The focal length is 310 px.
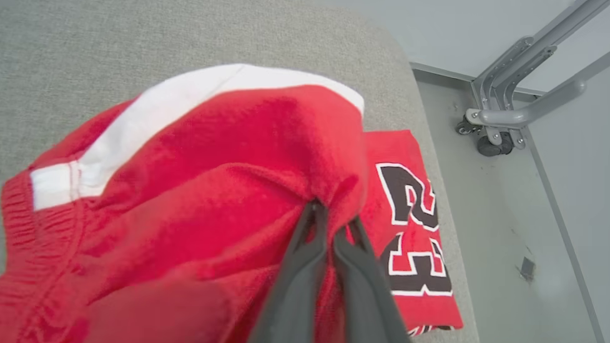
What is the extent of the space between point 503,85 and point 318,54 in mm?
767

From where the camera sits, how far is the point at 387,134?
0.22 m

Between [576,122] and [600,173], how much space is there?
144 mm

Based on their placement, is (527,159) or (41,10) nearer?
(41,10)

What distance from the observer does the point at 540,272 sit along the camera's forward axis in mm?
684

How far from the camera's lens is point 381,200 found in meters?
0.18

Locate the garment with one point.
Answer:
(185, 203)

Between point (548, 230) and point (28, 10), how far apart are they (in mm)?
1023

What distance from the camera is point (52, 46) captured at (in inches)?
7.93

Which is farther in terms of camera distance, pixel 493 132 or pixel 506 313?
pixel 493 132

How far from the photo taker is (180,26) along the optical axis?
238mm

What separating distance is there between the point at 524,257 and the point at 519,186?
0.20m

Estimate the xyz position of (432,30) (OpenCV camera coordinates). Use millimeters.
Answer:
(294, -324, 687)

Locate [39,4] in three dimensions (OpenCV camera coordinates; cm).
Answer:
(-17.6, -11.0, 21.3)

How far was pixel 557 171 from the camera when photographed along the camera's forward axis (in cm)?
76.3

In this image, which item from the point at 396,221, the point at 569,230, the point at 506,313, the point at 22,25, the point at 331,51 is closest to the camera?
the point at 396,221

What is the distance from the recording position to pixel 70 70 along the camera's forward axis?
0.648 feet

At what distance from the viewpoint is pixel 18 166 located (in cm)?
16.5
